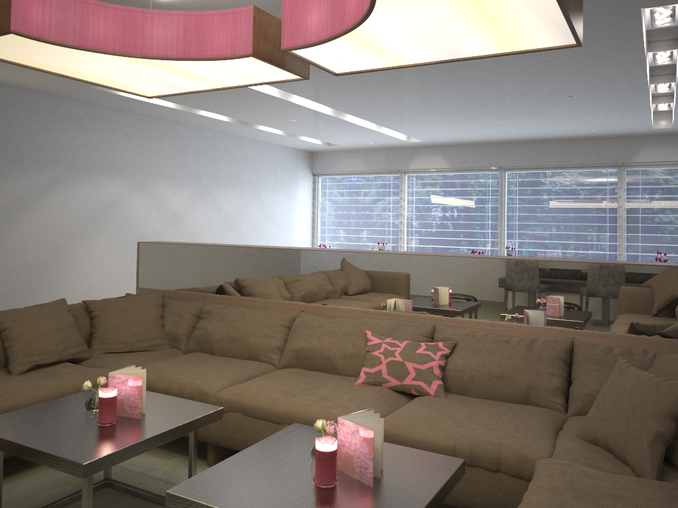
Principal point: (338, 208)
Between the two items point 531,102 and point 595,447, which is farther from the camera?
point 531,102

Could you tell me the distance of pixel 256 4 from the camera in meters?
3.60

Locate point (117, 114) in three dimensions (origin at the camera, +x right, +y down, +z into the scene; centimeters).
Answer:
(-270, -114, 715)

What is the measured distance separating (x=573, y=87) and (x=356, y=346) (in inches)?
153

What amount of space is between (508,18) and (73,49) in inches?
71.8

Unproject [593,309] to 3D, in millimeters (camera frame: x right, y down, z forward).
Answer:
(1183, 474, 2720)

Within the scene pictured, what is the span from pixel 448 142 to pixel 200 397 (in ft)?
24.3

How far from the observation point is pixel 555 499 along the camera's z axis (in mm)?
1669

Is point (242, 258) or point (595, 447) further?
point (242, 258)

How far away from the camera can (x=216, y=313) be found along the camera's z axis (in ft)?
11.3

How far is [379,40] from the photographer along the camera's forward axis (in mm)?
2347

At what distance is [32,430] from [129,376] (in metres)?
0.36

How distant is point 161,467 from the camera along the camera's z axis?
2.76 meters

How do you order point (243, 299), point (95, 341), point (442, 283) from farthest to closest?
point (243, 299) → point (95, 341) → point (442, 283)

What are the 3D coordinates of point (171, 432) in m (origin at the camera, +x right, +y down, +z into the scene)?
(-0.61, 0.82, 2.12)

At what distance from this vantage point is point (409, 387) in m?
2.66

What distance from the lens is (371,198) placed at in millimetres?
10646

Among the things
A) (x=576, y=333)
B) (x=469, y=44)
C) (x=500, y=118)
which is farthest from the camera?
(x=500, y=118)

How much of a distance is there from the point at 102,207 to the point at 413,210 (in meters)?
5.26

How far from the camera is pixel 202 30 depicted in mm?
2652

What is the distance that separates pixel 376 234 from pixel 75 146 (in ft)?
18.1

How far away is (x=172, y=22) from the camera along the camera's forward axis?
265cm

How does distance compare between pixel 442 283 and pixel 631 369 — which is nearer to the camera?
pixel 631 369
